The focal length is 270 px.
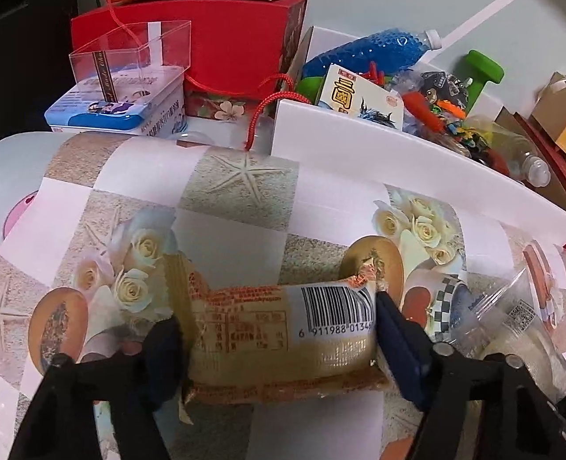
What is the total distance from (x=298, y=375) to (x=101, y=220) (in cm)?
13.0

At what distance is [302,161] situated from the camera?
19.8 centimetres

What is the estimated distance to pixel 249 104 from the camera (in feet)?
0.992

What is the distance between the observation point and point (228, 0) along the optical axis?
0.647ft

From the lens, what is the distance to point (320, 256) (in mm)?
134

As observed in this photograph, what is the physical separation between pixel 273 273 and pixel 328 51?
0.387m

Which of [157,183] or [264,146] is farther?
[264,146]

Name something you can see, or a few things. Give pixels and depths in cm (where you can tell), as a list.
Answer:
- clear bag (507, 332)
- orange-and-tan snack packet (282, 340): 8.4 cm
- blue tin (119, 107): 19.7 cm
- patterned tablecloth (242, 195): 14.5 cm

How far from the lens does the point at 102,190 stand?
0.135 m

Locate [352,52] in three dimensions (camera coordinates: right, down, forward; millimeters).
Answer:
(101, -259, 325)

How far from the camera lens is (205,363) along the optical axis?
0.263 ft

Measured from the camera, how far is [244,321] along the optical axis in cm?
8.5

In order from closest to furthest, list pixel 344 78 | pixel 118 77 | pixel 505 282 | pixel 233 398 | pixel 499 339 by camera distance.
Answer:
pixel 233 398 → pixel 499 339 → pixel 505 282 → pixel 118 77 → pixel 344 78

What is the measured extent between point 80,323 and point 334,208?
15.2 centimetres

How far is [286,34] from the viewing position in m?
0.231

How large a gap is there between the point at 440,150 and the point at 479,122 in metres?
0.356

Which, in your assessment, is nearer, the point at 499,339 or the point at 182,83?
the point at 499,339

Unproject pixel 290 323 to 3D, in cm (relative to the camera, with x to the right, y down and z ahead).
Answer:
(0.2, 3.1, 8.6)
